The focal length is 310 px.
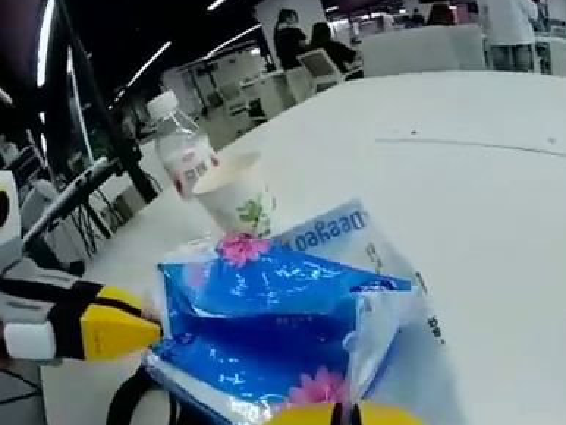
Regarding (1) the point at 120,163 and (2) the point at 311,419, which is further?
(1) the point at 120,163

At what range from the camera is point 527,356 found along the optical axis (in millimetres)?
112

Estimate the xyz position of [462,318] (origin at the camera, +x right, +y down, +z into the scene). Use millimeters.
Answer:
(106, 61, 152)

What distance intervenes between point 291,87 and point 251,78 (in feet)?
4.49

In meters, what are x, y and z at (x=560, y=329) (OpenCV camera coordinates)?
(0.155, 0.060, 0.112)

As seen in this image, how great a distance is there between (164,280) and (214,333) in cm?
4.6

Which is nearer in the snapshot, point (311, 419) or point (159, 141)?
point (311, 419)

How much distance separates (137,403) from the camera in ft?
0.64

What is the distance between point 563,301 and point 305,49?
128.26 inches

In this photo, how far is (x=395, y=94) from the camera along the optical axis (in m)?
0.67

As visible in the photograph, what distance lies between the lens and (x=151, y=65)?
478.3cm

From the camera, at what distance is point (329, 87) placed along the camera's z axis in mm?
2952

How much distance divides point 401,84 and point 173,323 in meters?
0.82

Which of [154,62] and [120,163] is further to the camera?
[154,62]

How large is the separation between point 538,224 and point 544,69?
115.99 inches

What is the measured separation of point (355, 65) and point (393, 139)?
3.00m

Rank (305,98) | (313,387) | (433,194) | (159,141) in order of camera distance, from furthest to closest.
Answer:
(305,98) → (159,141) → (433,194) → (313,387)

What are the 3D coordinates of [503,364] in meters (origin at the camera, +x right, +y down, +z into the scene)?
(0.114, 0.077, 0.117)

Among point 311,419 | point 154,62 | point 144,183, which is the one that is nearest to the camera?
point 311,419

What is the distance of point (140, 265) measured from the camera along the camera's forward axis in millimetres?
405

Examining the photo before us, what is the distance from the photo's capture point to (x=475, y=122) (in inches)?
15.20

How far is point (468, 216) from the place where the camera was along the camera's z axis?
225mm

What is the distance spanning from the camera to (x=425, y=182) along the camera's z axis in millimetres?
293
